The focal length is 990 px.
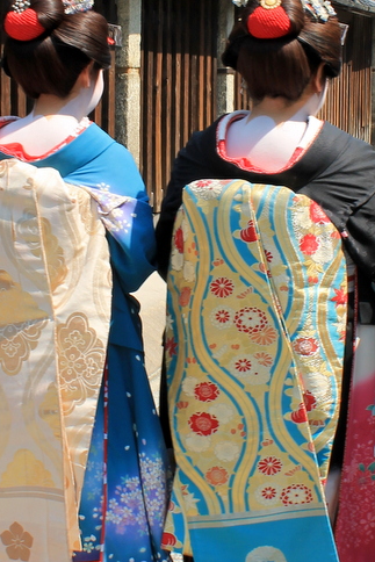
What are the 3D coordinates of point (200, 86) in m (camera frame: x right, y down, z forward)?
(0.12, -1.77, 8.92)

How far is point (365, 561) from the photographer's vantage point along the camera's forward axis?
2.79 m

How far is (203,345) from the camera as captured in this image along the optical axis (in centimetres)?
261

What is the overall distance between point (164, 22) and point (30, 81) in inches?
212

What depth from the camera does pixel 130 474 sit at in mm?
2779

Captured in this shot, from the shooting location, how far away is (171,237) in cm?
273

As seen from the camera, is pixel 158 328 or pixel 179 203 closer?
pixel 179 203

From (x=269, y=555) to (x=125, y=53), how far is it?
506 cm

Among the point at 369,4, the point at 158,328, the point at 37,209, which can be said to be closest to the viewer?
the point at 37,209

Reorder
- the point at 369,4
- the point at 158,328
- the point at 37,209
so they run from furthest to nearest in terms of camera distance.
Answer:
the point at 369,4 → the point at 158,328 → the point at 37,209

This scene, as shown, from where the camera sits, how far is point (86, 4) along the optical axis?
8.90 feet

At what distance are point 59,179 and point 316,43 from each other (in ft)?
2.48

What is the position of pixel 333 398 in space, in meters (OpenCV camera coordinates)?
(0.38, 0.31, 2.59)

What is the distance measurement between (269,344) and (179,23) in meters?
6.11

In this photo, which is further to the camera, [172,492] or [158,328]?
[158,328]

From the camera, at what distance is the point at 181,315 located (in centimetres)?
264

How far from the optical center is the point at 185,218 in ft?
8.45

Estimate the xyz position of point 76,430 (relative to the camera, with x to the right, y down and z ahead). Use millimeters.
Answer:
(-289, 389, 2628)

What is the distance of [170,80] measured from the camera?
819cm

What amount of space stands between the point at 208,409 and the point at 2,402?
539 millimetres

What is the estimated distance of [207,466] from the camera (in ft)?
8.73

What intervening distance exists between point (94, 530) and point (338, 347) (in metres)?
0.84
